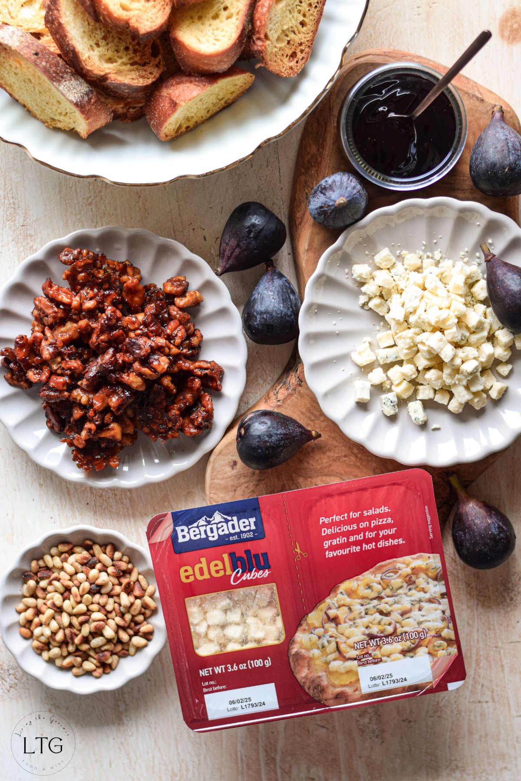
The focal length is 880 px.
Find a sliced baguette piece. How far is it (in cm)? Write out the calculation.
Pixel: (193, 100)
Opposite edges: (147, 120), (252, 74)
Size in the image = √((252 − 147)² + (120 − 74)²) = 115 px
Actual size ≈ 6.3 cm
Depth = focal length × actual size / size in the image = 880 × 6.3 / 115 = 48.2 cm
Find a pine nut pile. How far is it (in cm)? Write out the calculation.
Pixel: (85, 607)
Opposite edges: (23, 579), (151, 638)
Size in the image = √((151 − 23)² + (638 − 579)²) = 141 px
Actual size ≈ 8.6 cm
Depth = focal length × actual size / size in the image = 880 × 8.6 / 141 = 53.7 cm
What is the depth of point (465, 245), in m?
0.52
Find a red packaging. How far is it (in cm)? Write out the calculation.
Pixel: (306, 601)
Opposite edges: (168, 621), (444, 579)
Size in the image = √((444 − 168)² + (621 − 579)²) = 279 px
Actual size ≈ 15.3 cm
Depth = focal length × actual size / size in the image = 880 × 15.3 / 279 = 48.3 cm
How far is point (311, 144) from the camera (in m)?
0.53
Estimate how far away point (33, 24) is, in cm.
48.0
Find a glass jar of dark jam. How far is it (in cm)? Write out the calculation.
Pixel: (401, 136)
Opposite edges: (353, 87), (451, 167)
Size in the image = √((451 − 353)² + (167 − 87)²) = 127 px
Actual size ≈ 7.3 cm
Depth = focal length × actual size / size in the image = 880 × 7.3 / 127 = 50.6 cm
